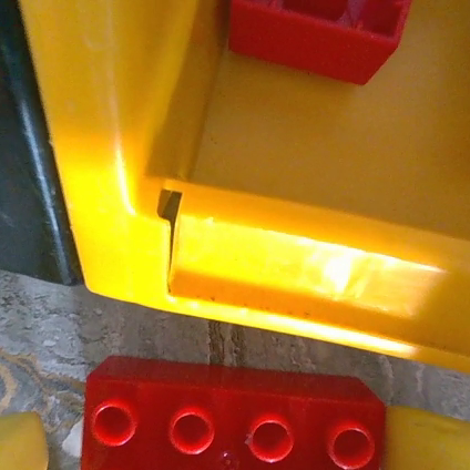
<question>how far from the red lego are the gripper tips right now
Use inches.</question>
<answer>0.2 inches.</answer>
